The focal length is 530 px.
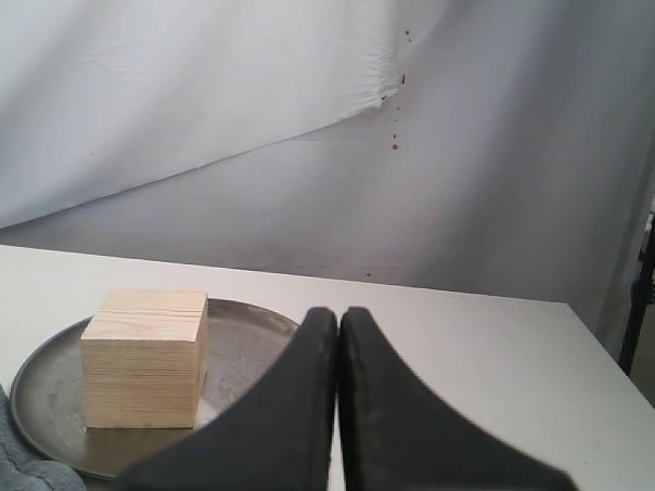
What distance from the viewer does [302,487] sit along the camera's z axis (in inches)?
2.06

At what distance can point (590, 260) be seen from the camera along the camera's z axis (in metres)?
1.027

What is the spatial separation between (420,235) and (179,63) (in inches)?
20.66

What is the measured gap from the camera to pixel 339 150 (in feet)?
3.120

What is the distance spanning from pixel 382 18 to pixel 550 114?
33.9cm

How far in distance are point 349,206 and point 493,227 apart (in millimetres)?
275

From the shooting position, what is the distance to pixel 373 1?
853 mm

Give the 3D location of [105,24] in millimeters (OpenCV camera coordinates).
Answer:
(-356, -356, 856)

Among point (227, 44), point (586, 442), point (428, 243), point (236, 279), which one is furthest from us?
point (428, 243)

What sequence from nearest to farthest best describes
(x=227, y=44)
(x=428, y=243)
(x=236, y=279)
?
(x=236, y=279), (x=227, y=44), (x=428, y=243)

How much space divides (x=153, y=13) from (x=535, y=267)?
32.09 inches

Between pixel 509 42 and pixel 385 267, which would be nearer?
pixel 509 42

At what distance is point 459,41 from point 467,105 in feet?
0.354

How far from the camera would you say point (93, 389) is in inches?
16.30

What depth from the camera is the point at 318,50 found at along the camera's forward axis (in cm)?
88.1

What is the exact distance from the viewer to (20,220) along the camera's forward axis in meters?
0.955

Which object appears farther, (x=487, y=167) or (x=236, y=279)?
(x=487, y=167)

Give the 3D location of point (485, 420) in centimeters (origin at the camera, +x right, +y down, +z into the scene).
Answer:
(13.9, 15.4, 48.0)

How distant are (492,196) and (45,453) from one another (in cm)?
82.0

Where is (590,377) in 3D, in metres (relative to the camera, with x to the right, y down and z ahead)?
(0.271, 0.136, 0.560)

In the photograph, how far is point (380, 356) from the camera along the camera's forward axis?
0.093 metres

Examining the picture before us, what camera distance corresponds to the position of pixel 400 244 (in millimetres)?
1018

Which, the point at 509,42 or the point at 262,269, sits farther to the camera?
the point at 262,269
